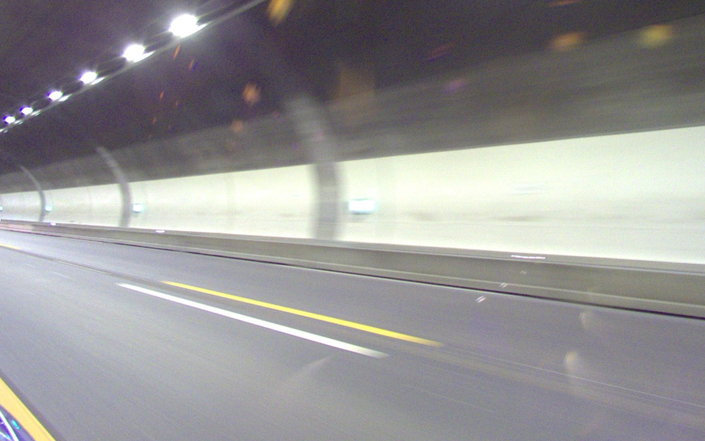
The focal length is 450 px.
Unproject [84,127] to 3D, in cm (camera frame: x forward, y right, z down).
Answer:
(2977, -1751, -589)

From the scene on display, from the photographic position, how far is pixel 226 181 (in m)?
23.0

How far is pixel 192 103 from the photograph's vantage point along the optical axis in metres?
21.0

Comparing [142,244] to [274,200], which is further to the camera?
[274,200]

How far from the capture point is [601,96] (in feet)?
34.9

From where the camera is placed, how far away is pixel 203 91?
19.7m

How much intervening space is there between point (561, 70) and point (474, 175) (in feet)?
12.4

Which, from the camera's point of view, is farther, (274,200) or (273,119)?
(274,200)

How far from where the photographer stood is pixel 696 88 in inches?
370

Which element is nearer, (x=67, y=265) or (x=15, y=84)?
(x=67, y=265)

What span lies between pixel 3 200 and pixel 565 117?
66.1 m

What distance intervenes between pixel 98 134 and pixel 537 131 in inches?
1095

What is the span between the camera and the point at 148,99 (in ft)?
74.8

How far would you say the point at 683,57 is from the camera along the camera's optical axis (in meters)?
9.28

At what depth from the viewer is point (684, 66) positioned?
9.35 meters

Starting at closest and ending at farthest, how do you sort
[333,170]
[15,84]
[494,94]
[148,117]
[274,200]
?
1. [494,94]
2. [333,170]
3. [274,200]
4. [148,117]
5. [15,84]

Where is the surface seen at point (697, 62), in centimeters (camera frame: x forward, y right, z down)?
(921, 731, -324)

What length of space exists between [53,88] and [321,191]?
1823cm

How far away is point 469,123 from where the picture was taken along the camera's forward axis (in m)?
13.2

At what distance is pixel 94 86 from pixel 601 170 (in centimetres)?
2391

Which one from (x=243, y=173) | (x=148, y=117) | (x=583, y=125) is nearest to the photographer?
(x=583, y=125)

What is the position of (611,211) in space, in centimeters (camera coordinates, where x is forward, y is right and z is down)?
(1094, 636, -22)

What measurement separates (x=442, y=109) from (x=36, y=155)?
40660mm
